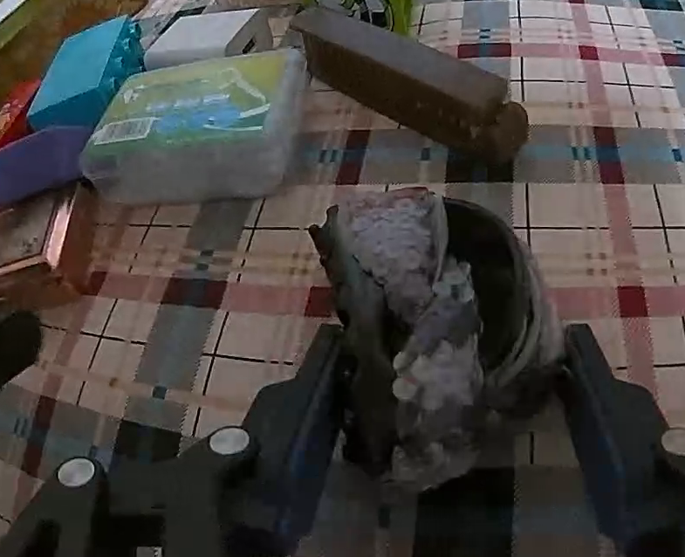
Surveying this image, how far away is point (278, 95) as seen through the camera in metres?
0.163

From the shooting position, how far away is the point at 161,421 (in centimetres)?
13.8

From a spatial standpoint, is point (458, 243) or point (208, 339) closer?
point (458, 243)

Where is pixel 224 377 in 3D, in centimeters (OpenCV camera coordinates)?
(-3.2, 2.7, 14.1)

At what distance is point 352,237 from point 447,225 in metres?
0.021

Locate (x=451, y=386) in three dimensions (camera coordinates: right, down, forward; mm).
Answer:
(19, 19, 92)

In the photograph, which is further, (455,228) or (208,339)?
(208,339)

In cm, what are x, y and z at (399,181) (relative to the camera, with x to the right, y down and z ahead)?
(1.7, -3.0, 16.5)

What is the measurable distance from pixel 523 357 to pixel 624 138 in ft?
0.336

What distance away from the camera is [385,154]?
0.172 meters

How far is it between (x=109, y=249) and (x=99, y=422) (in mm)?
64

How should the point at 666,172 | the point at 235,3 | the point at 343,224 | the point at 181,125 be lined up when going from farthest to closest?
the point at 235,3, the point at 181,125, the point at 666,172, the point at 343,224

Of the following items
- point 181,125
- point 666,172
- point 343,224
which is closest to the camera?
point 343,224

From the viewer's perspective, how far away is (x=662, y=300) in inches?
4.76

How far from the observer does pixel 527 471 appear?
110mm

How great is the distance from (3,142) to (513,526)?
22.5 centimetres

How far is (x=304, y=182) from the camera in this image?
0.173 metres

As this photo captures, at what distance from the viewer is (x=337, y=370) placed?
0.101 meters

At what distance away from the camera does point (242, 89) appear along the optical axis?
0.168 m

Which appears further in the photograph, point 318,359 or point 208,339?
point 208,339

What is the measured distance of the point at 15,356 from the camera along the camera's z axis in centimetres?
13.0

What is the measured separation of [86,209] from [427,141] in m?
0.126

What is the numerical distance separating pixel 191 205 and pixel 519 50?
136mm
